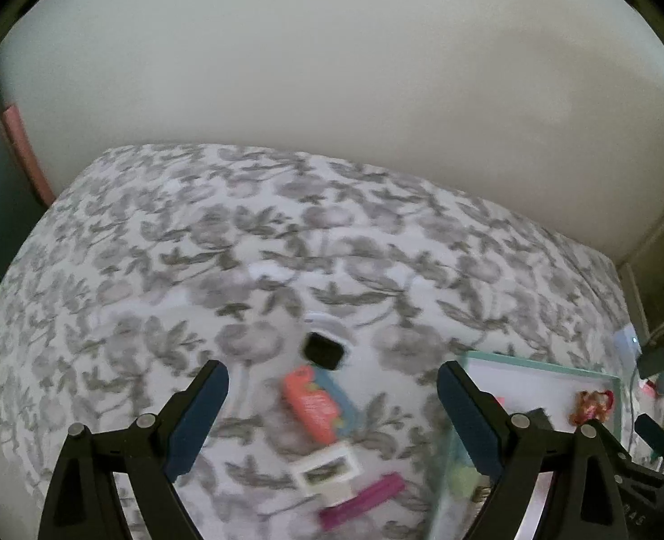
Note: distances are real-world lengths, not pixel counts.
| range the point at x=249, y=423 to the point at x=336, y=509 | 109 mm |
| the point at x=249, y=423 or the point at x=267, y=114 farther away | the point at x=267, y=114 |
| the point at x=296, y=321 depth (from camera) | 273 mm |
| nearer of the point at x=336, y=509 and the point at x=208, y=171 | the point at x=336, y=509 |
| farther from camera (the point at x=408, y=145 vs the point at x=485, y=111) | the point at x=408, y=145 |
